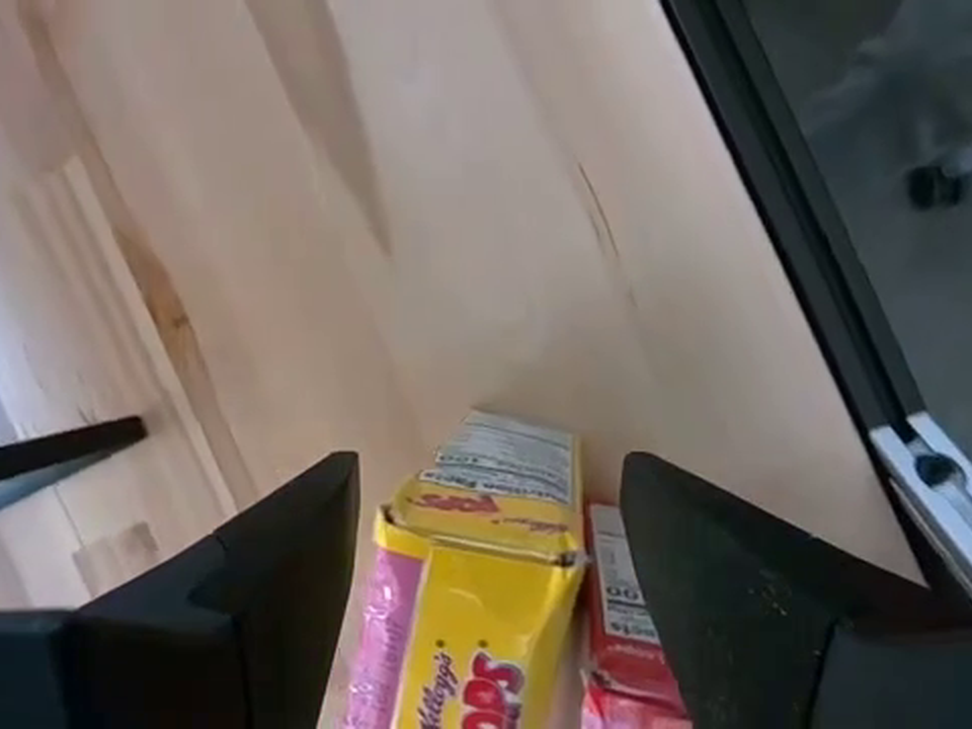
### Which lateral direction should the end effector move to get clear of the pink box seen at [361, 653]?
right

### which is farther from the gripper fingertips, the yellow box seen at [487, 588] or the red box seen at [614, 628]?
red box

